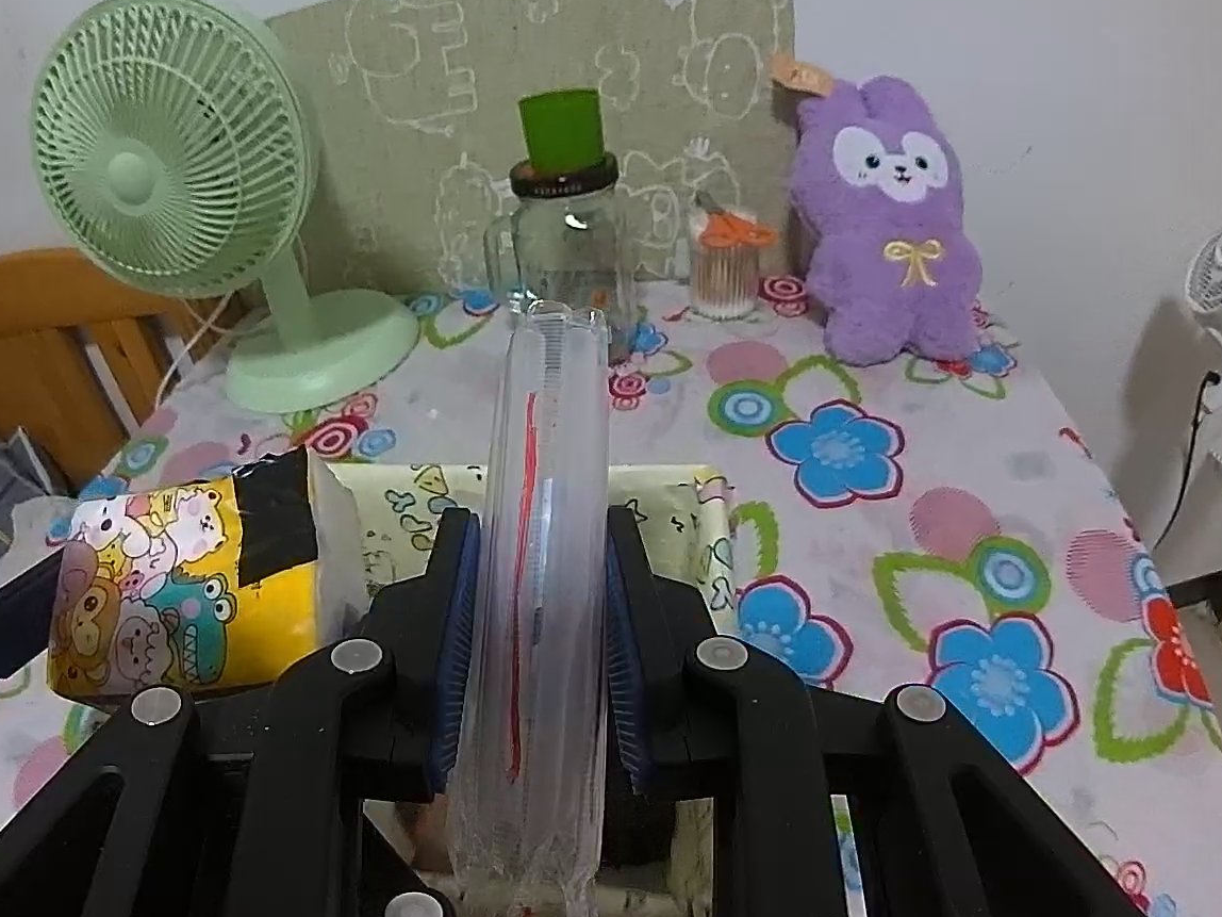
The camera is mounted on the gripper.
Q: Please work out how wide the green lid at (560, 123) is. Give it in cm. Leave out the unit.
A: 4.9
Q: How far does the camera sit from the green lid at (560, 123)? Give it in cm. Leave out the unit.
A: 38.5
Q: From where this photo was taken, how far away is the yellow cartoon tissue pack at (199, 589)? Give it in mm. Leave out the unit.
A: 112
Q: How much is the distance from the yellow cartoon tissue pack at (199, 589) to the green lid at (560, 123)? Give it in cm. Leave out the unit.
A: 34.4
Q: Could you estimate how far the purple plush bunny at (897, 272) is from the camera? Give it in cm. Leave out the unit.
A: 38.4
